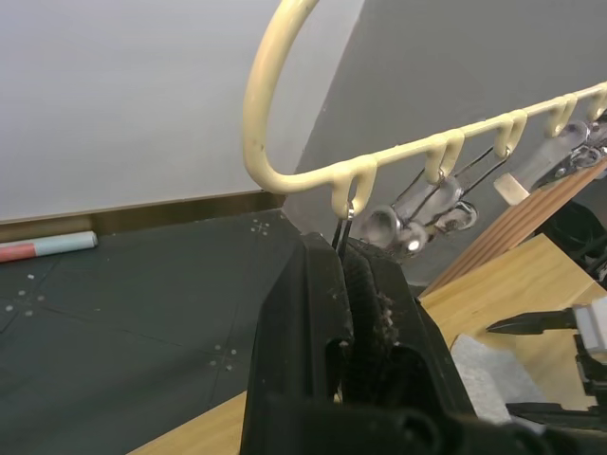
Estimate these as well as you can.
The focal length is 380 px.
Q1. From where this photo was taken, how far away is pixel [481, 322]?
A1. 36.3 cm

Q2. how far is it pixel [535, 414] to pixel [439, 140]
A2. 28.2 cm

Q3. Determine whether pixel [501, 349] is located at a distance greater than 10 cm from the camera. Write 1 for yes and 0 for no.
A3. 1

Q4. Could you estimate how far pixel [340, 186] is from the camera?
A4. 9.3 cm

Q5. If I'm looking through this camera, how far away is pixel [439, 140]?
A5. 12.0 cm

